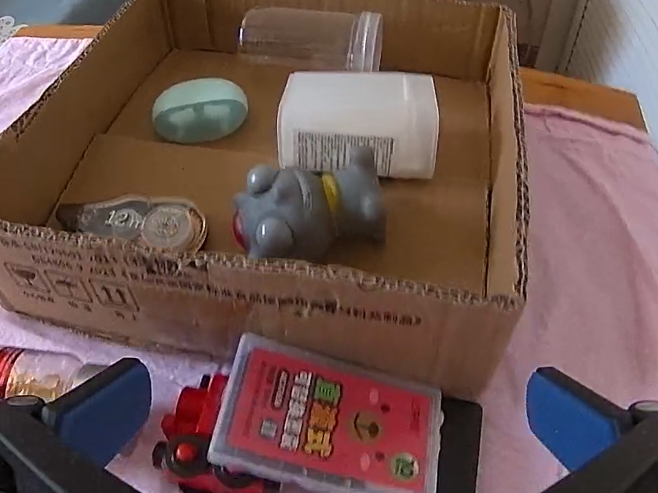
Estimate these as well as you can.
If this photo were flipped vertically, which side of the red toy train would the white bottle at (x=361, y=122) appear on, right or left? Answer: right
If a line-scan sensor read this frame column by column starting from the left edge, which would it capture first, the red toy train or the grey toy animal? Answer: the red toy train
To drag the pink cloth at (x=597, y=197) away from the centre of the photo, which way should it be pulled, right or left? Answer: right
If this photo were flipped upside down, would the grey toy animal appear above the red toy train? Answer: no
